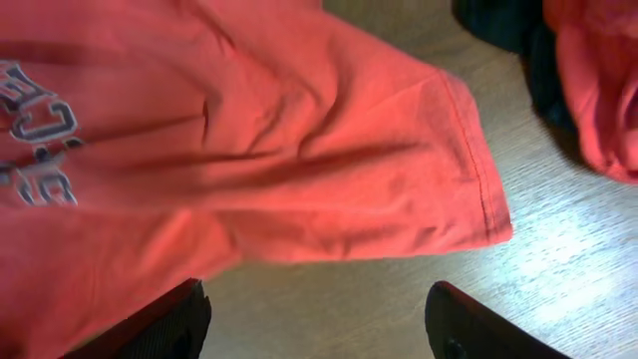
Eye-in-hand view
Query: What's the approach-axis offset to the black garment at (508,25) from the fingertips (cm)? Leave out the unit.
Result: 19.7
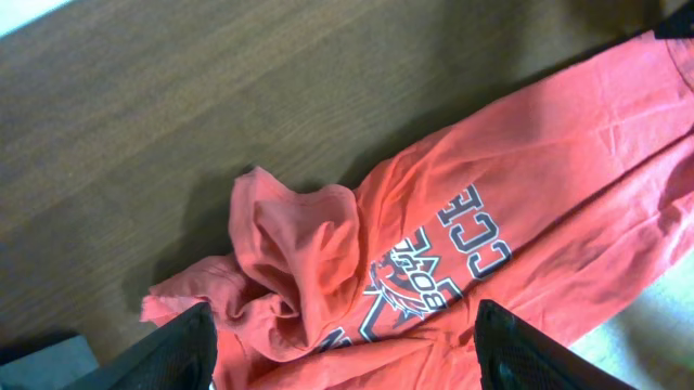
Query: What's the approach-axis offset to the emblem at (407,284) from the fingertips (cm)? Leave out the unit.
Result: 20.5
